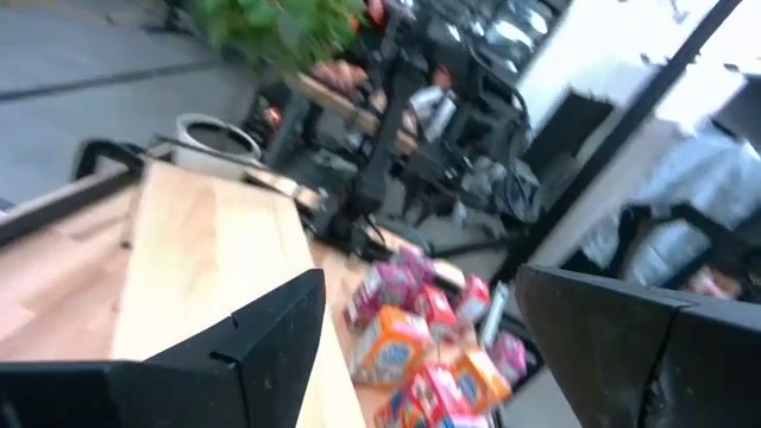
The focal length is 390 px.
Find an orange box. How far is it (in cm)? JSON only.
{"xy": [395, 340], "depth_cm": 51.7}
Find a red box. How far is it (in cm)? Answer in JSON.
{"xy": [432, 308], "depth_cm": 61.6}
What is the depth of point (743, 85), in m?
3.304
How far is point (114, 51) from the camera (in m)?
2.949
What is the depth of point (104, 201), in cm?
58.9
